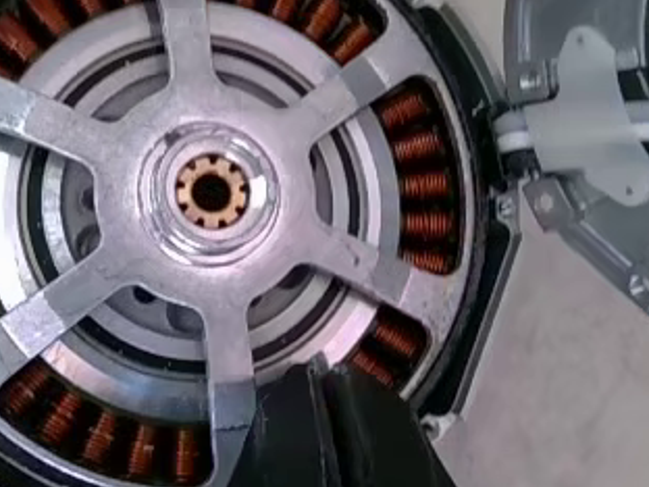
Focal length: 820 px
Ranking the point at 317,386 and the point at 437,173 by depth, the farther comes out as the point at 437,173.
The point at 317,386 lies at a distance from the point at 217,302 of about 0.020 m.
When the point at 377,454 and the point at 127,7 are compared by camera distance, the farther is the point at 127,7.
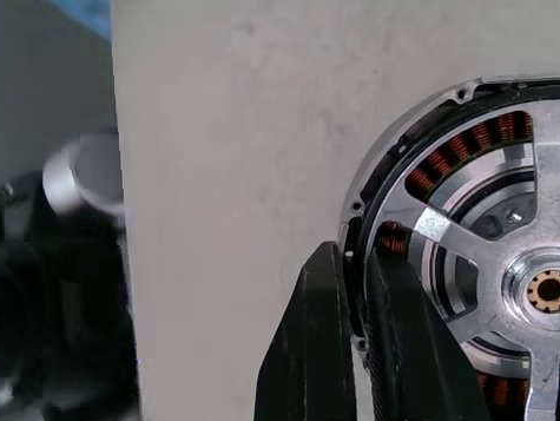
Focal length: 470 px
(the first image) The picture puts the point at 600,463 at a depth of 0.160 m.
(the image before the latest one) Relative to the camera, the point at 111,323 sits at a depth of 0.103 m.
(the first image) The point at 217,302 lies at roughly 0.103 m from the camera.
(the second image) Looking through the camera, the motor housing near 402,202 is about 0.086 m away.
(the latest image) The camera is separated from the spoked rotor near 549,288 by 0.083 m.
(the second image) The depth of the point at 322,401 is 0.062 m.
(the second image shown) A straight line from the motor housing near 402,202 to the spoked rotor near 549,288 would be 0.031 m long.
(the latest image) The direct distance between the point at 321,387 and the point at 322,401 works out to 0.002 m.
